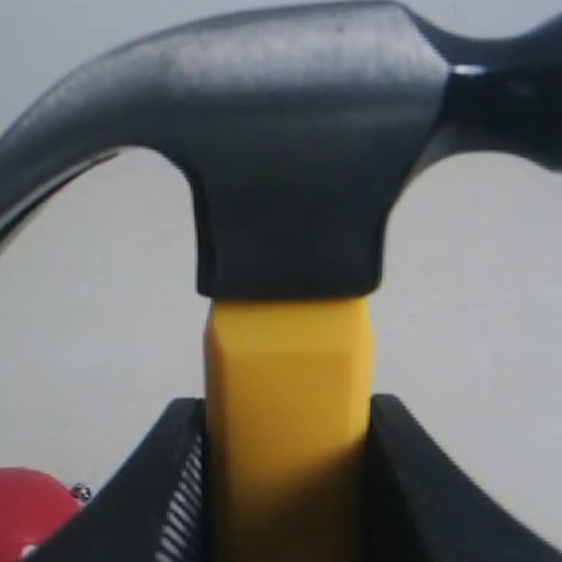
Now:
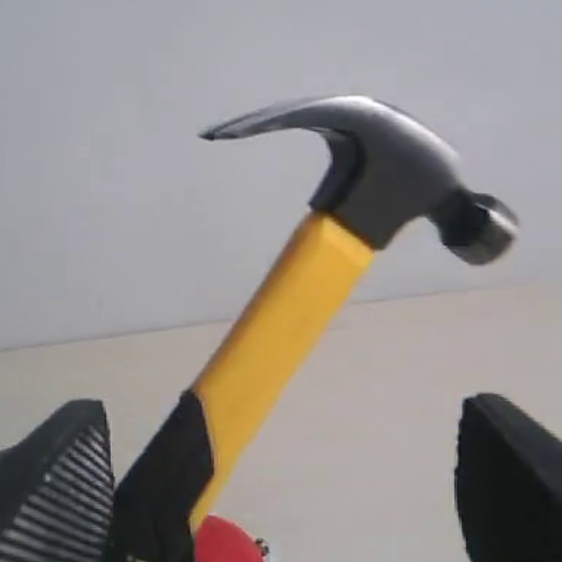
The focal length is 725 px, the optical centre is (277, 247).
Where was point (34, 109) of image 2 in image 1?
out of view
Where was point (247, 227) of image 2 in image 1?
[24, 52]
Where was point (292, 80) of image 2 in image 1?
out of view
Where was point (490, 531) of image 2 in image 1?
on the gripper
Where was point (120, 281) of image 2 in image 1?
out of view
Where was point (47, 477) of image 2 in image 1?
on the gripper
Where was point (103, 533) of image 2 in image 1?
on the gripper
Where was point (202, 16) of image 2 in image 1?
out of view
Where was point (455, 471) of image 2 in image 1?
on the gripper
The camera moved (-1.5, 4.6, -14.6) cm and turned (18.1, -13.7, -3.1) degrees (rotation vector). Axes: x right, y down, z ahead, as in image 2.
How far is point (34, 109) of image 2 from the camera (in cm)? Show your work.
Same point in image 1: out of view, so can't triangulate
Depth by eye ≈ 64.2 cm
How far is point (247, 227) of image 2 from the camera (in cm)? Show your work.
Same point in image 1: (24, 52)
Lens distortion: small
Corrected for the turn = (24, 52) rotated by (-18.1, 13.7, 3.1) degrees = (217, 282)
Shift in y = 282 − 227 = 55 px
Pixels from centre = 282 − 247 = 35 px
Depth = (focal length × move down − pixels from centre × move ahead) ÷ shift = (725 × 4.6 − 35 × (-14.6)) ÷ 55 = (3335 − (-511)) ÷ 55 = 3846 ÷ 55 = 69.9 cm
